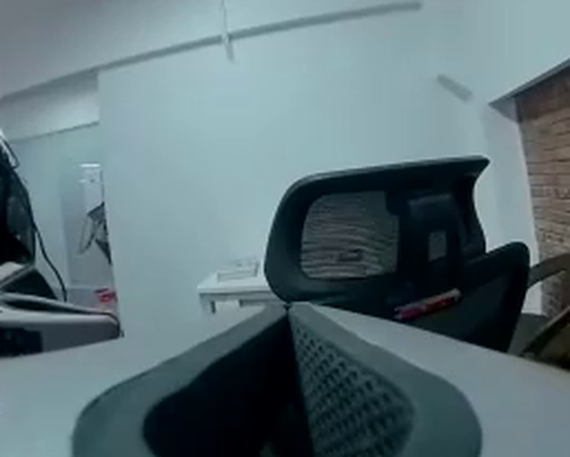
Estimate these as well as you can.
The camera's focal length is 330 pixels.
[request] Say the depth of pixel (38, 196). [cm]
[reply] The depth is 439 cm.
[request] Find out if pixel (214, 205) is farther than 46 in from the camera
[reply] Yep
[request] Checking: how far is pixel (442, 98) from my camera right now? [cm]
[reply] 175 cm from the camera.
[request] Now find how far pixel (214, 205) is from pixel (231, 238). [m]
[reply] That's roughly 0.23 m.
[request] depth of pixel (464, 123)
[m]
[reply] Approximately 1.76 m.
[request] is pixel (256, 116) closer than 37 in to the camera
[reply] Nope
